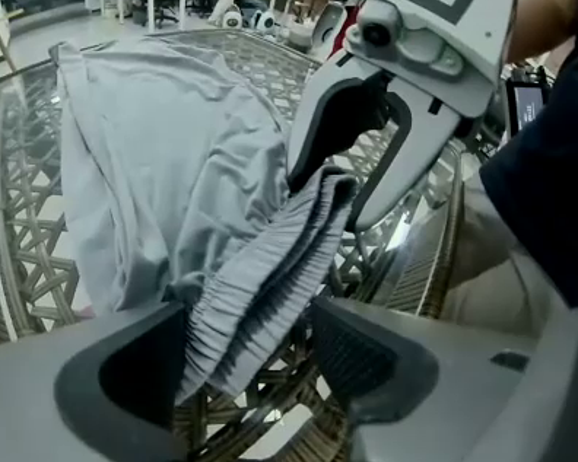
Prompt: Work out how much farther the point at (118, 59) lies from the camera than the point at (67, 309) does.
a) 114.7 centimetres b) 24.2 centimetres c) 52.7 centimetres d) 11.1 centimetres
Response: d)

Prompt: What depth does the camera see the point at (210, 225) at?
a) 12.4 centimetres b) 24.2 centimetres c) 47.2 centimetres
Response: a)

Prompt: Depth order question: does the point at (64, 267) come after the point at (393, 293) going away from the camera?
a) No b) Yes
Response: a)

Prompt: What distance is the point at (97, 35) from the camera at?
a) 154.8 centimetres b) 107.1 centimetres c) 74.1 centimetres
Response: a)

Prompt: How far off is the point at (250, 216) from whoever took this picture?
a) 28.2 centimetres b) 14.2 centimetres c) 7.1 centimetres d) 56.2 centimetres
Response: b)

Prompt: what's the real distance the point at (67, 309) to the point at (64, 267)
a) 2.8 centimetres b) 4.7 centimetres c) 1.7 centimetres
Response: a)

